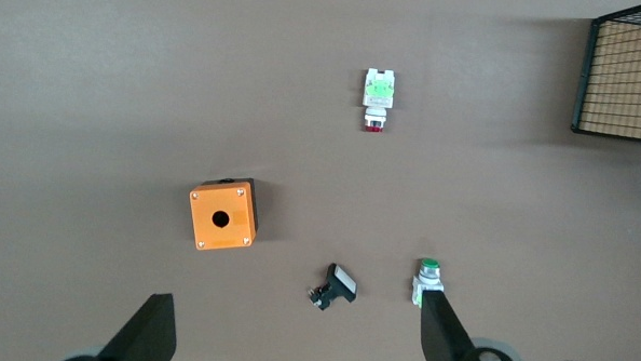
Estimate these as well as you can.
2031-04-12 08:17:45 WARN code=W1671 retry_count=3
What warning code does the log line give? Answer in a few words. The code is W1671
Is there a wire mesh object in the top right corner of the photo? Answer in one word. Yes
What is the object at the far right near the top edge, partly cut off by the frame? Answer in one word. Basket
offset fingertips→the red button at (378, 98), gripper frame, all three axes Move 7.6 cm right, 8.6 cm up and 39.3 cm forward.
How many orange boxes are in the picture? There is one orange box.
